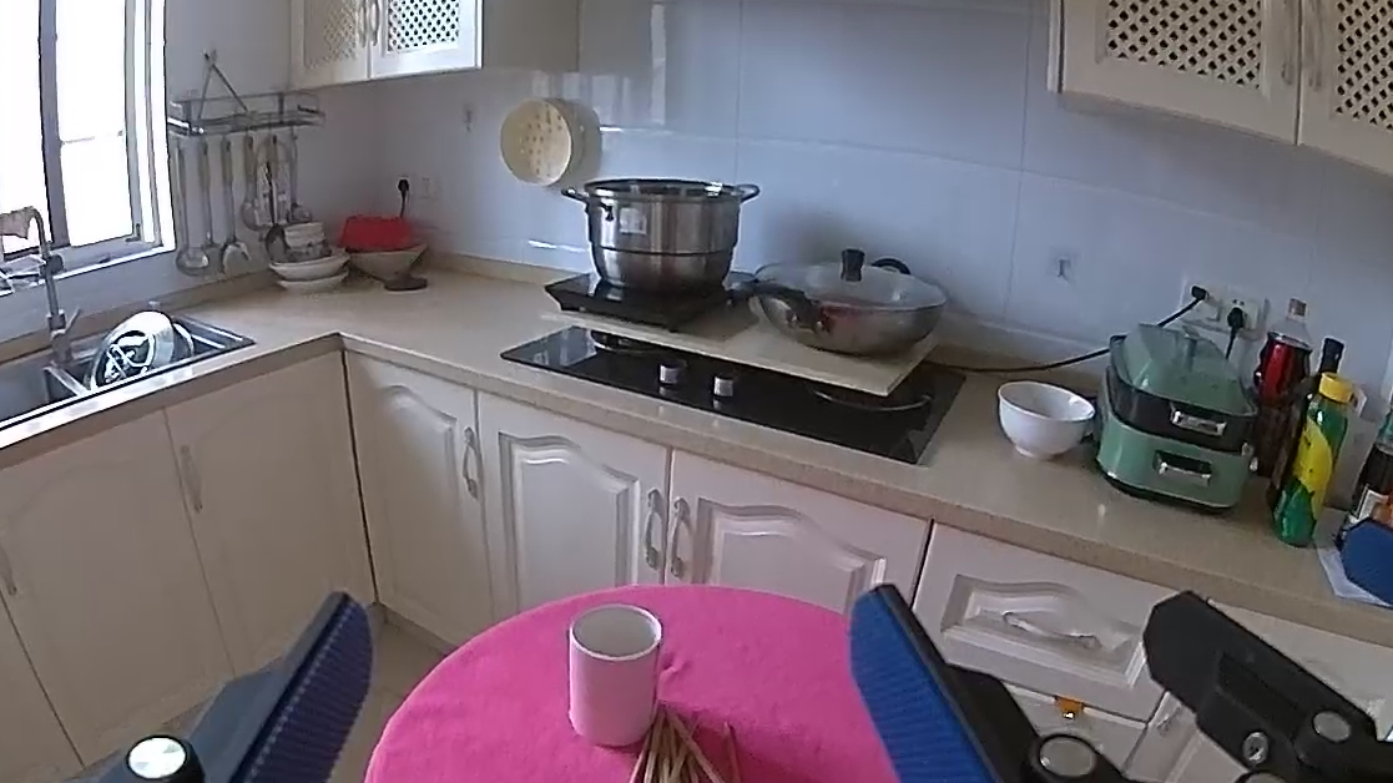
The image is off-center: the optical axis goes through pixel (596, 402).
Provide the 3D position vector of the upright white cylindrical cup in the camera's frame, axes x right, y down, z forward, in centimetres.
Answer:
(0.9, 23.2, 61.6)
